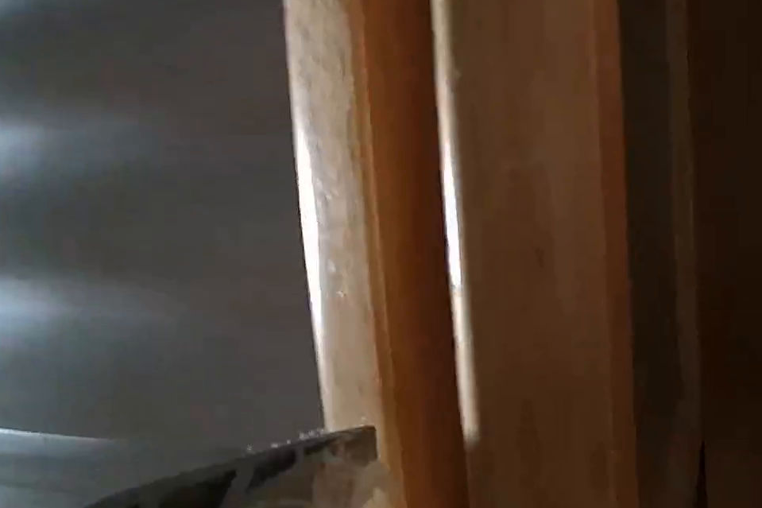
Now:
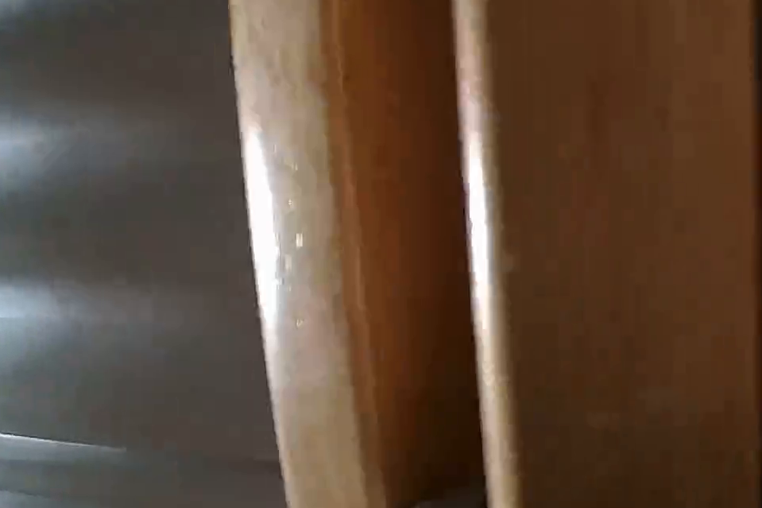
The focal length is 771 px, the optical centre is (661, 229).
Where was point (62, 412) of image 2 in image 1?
[47, 405]
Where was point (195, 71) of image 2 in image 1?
[180, 69]
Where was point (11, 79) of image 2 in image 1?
out of view
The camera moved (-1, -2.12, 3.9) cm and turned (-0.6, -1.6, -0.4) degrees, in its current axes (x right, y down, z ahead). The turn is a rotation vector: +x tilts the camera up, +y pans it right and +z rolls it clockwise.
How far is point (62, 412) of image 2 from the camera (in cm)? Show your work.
Same point in image 1: (47, 405)
Lens distortion: too large to triangulate
Depth by eye ≈ 95.8 cm
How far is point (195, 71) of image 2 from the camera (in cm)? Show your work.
Same point in image 1: (180, 69)
Lens distortion: too large to triangulate
Depth by eye ≈ 89.1 cm
